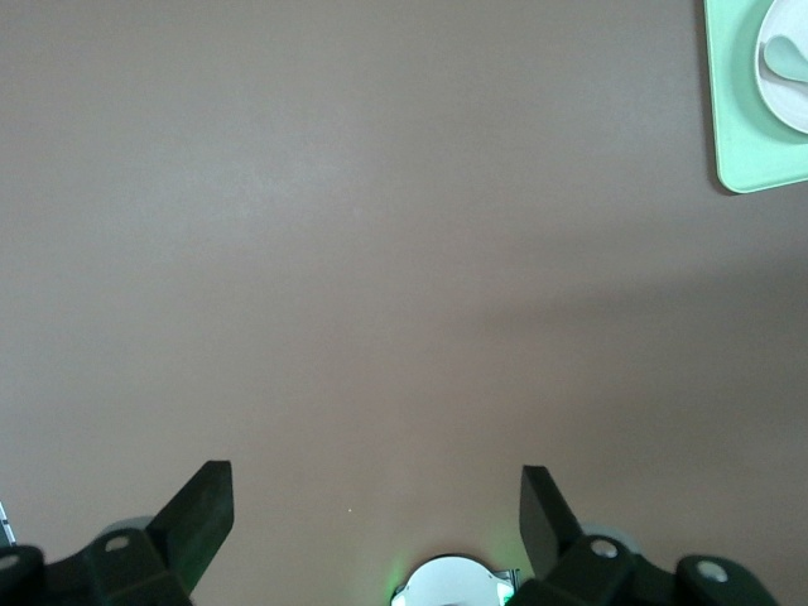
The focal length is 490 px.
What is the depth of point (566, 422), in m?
0.685
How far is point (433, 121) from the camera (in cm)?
60.7
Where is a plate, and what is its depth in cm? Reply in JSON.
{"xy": [787, 104], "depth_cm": 57.8}
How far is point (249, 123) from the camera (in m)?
0.612
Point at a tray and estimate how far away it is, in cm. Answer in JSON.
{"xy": [761, 154], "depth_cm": 60.3}
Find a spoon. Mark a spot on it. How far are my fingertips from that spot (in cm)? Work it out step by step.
Where the fingertips would meet: at (377, 493), depth ≈ 16.4 cm
Spoon: at (784, 57), depth ≈ 56.3 cm
Ahead = object depth − fingertip depth = 56.3 − 16.4 = 39.9 cm
Right of the fingertips ≈ 44.6 cm
Down from the fingertips ≈ -35.3 cm
Distance = √(ahead² + right² + down²) = √(39.9² + 44.6² + (-35.3)²) = 69.5 cm
